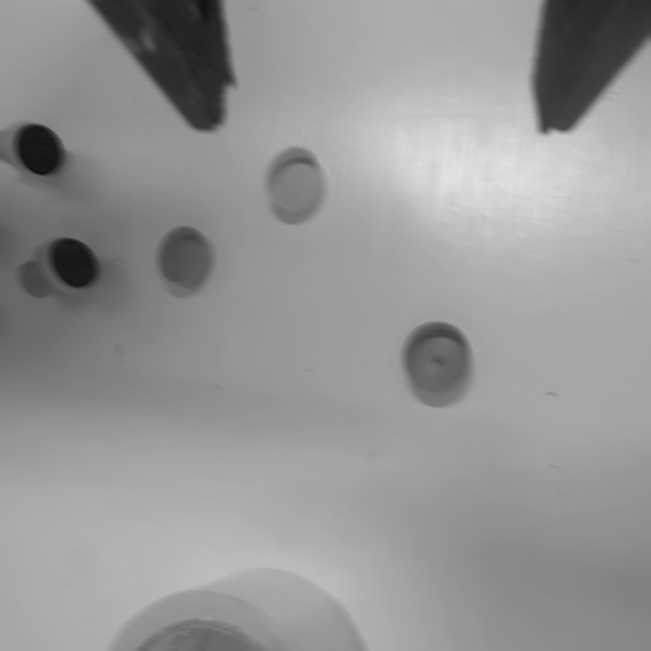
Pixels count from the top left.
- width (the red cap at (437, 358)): 0.027 m
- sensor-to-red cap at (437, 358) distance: 0.214 m
